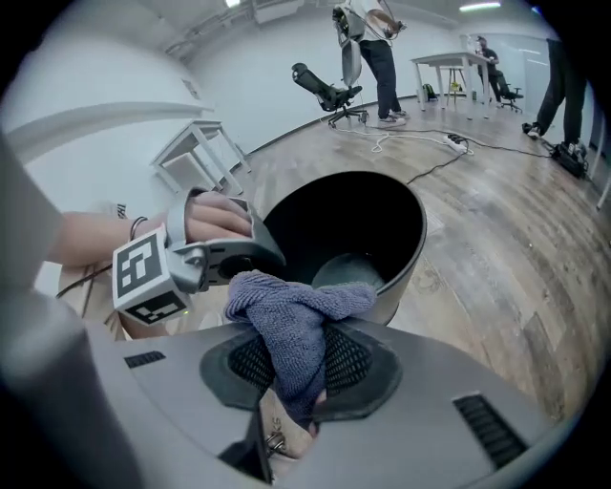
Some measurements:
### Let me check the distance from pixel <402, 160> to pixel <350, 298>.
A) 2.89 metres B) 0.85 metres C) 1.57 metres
B

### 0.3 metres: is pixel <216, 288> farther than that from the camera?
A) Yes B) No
A

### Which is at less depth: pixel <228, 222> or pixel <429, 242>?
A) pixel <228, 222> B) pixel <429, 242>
A

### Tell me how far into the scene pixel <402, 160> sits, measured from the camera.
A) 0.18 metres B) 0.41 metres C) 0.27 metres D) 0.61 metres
D

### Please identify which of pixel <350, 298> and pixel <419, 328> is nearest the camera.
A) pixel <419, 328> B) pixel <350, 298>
B

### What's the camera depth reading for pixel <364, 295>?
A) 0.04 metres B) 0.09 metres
B

